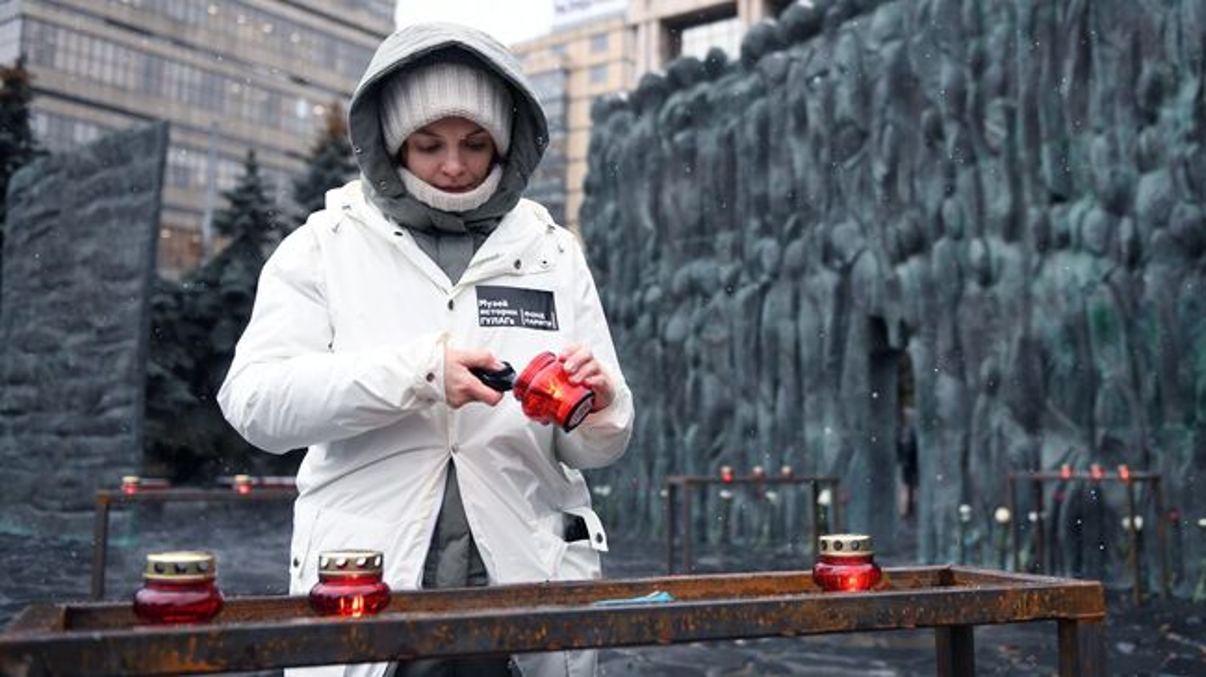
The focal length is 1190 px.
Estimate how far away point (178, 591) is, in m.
1.34
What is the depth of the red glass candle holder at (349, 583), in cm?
141.1
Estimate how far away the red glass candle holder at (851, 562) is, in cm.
161.0
